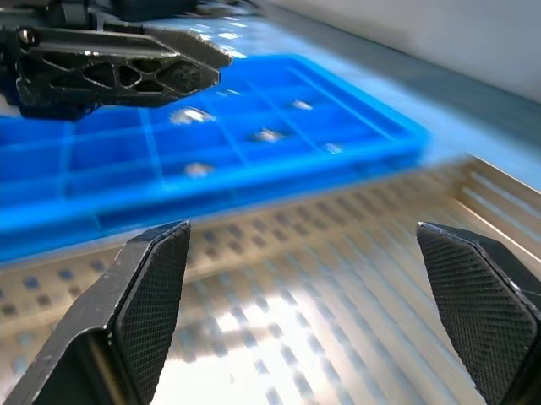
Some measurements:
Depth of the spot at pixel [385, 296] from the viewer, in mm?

190 millimetres

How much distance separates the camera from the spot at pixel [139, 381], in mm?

66 millimetres

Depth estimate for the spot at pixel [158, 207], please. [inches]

6.7 inches

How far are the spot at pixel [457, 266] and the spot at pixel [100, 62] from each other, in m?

0.136 metres

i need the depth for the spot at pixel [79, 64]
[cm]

12.3 centimetres

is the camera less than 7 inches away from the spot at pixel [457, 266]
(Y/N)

Y

